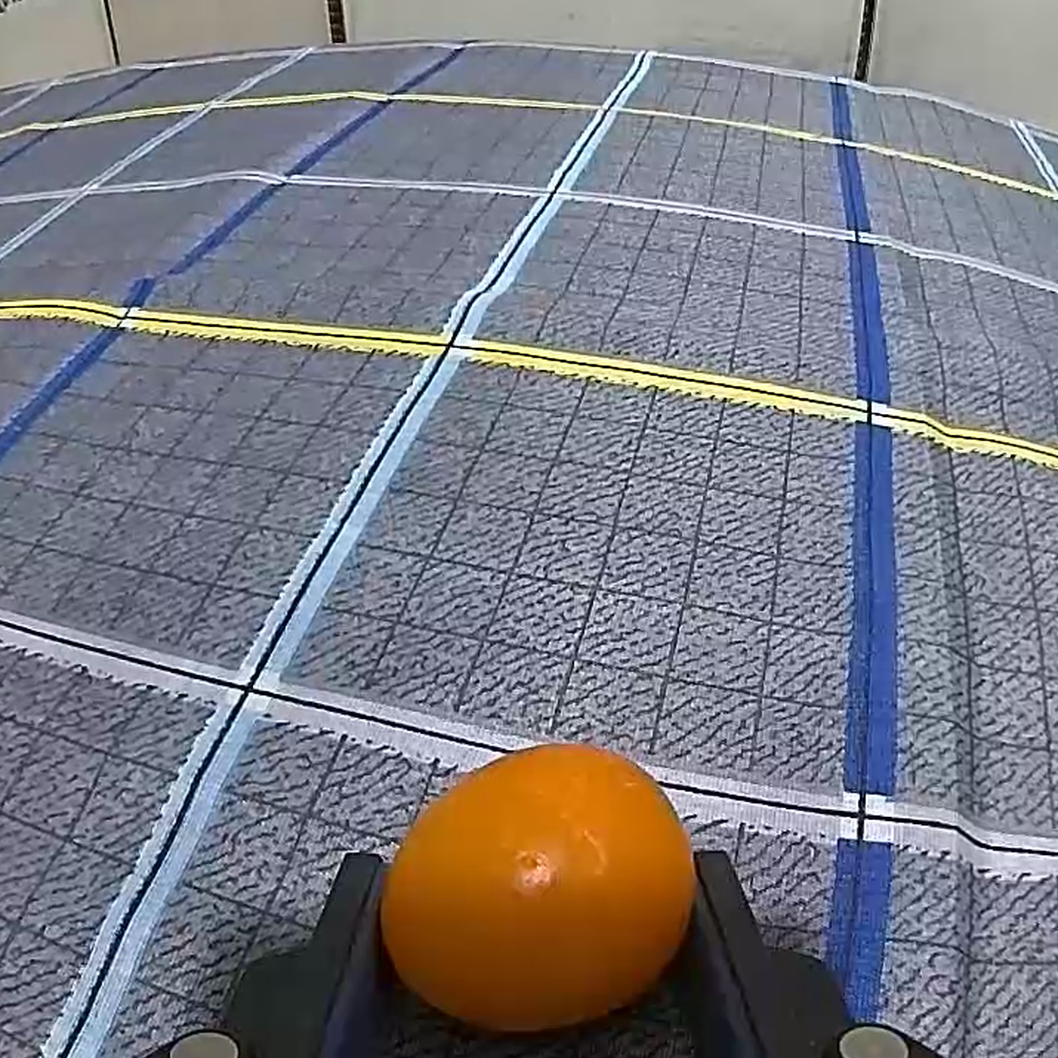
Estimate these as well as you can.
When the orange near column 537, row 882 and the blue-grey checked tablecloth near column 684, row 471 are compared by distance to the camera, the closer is the orange.
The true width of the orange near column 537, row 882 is 3.7 cm.
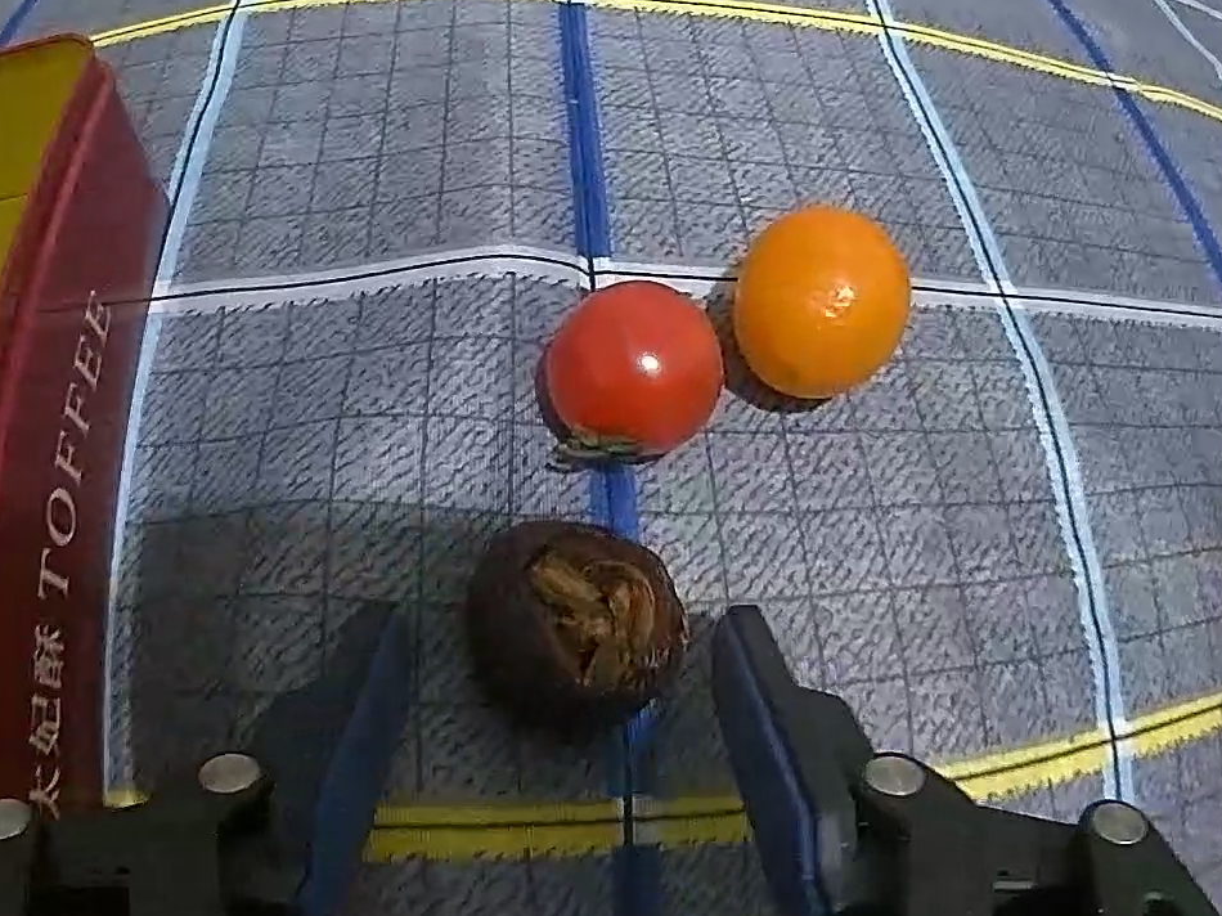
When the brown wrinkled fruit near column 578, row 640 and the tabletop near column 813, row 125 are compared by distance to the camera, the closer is the brown wrinkled fruit.
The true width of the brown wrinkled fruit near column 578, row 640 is 3.5 cm.
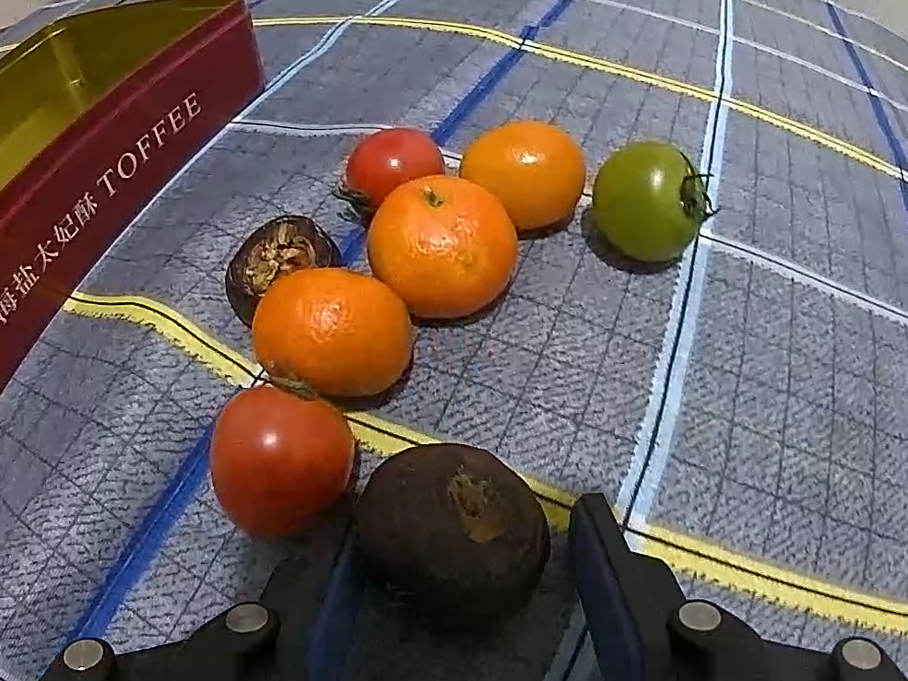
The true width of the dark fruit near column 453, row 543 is 3.7 cm.
